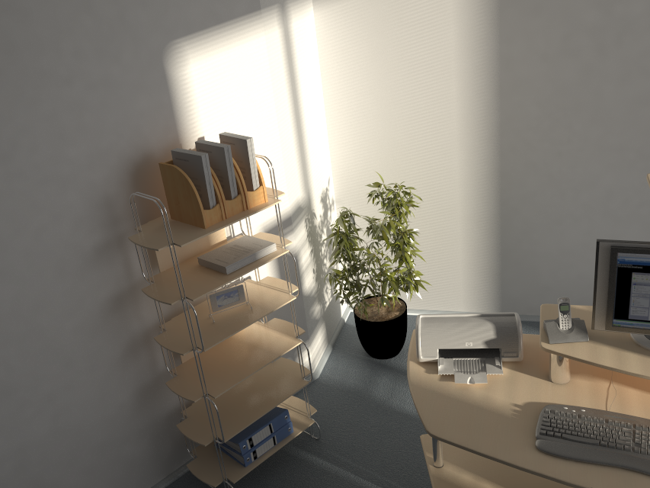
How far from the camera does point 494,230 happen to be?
167 inches

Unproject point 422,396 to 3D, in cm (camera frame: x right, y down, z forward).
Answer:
(39, 60, 268)

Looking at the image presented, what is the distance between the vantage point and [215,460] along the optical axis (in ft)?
11.0

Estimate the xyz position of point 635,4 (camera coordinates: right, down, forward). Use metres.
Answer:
(1.59, -1.23, 3.50)

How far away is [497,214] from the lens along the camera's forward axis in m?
4.20

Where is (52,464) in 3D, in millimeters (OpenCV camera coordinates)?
(-1192, 966, 2942)

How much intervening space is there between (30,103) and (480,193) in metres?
2.64

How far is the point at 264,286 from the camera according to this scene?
3.37 metres

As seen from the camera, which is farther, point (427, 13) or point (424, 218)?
point (424, 218)

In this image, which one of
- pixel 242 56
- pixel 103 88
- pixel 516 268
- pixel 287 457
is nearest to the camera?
pixel 103 88

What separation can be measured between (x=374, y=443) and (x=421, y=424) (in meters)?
0.28

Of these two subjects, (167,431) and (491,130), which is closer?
(167,431)

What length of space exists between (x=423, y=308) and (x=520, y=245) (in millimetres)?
801

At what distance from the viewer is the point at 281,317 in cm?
380

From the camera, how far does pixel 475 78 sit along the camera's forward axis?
3.88 metres

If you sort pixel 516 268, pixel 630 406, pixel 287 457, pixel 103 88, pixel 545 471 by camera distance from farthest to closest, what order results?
pixel 516 268 > pixel 287 457 > pixel 103 88 > pixel 630 406 > pixel 545 471

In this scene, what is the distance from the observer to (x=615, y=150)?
3.84 metres

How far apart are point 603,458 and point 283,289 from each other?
1620 mm

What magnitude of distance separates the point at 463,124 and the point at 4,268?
2622 millimetres

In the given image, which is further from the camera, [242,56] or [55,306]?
[242,56]

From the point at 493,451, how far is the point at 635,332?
71cm

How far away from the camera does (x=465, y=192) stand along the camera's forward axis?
4.19 m

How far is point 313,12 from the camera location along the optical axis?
3.98 meters
